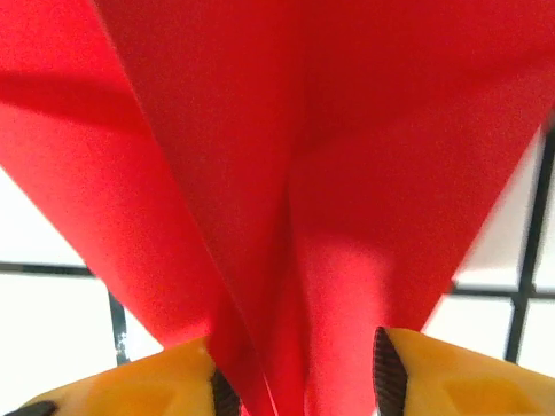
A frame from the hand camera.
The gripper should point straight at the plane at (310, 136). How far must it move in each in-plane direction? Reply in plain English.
To aim the arm at the plane at (310, 136), jog it 0 mm right and 42 mm up.
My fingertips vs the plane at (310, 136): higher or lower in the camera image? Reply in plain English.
In the camera image, the fingertips appear lower than the plane at (310, 136).
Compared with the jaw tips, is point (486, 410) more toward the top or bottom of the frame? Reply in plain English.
Point (486, 410) is nearer the bottom of the frame than the jaw tips.
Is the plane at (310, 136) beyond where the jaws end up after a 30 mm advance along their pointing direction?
no
